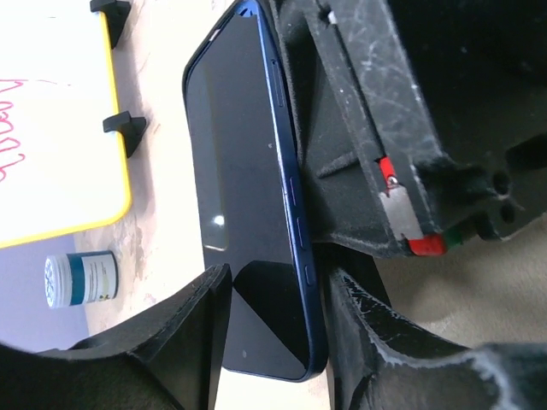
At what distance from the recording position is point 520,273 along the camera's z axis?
0.120 m

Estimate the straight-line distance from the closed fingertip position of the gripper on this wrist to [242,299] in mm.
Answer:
21

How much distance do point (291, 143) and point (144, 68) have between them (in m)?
0.319

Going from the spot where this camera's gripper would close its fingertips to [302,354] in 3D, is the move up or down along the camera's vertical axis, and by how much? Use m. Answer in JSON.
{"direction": "down", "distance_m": 0.023}

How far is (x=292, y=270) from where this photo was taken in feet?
0.409

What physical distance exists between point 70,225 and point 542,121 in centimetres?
38.3

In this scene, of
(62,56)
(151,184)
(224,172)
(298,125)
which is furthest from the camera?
(62,56)

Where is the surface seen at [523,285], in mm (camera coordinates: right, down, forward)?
(85, 27, 119)

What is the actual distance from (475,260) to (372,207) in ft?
0.202

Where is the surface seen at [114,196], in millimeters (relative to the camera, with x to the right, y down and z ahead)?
(-154, -9, 365)

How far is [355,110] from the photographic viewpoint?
0.067 m

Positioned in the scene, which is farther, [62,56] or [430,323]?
[62,56]

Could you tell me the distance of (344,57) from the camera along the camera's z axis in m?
0.066

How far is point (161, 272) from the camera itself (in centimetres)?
36.6

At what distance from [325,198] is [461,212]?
0.200ft

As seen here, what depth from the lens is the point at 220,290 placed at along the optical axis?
0.384ft

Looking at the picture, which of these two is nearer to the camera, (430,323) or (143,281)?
(430,323)

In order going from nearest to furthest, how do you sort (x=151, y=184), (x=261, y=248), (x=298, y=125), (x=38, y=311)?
(x=298, y=125)
(x=261, y=248)
(x=151, y=184)
(x=38, y=311)

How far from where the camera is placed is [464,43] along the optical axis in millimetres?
54

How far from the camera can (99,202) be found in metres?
0.363

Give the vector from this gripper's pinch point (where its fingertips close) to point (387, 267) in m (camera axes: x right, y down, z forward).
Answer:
(0.050, 0.002, 0.013)

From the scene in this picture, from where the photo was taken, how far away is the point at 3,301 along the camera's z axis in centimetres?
60.1

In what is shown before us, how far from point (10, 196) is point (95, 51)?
0.173m

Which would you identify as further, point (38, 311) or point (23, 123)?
point (38, 311)

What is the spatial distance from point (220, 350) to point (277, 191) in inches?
2.21

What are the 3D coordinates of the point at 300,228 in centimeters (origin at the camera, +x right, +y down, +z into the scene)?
(0.9, 0.8, 12.5)

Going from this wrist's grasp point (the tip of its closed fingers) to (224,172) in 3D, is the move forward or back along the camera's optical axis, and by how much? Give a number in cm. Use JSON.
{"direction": "forward", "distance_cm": 2.2}
